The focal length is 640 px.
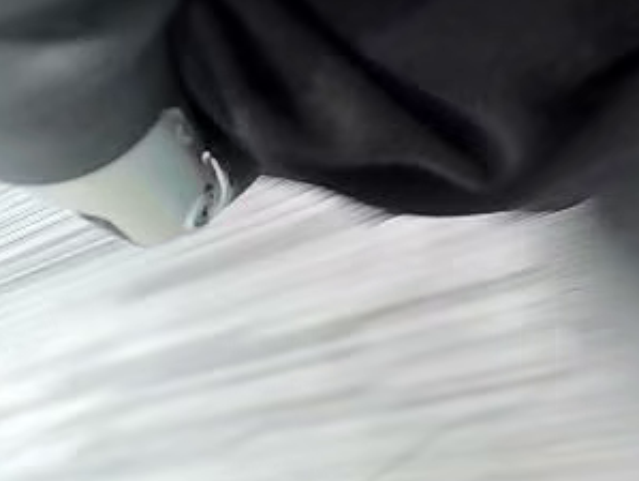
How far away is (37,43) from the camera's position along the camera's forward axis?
0.093m

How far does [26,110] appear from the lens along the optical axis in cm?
10.4

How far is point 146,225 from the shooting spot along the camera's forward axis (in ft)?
0.436

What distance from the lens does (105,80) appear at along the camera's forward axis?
10.3 centimetres
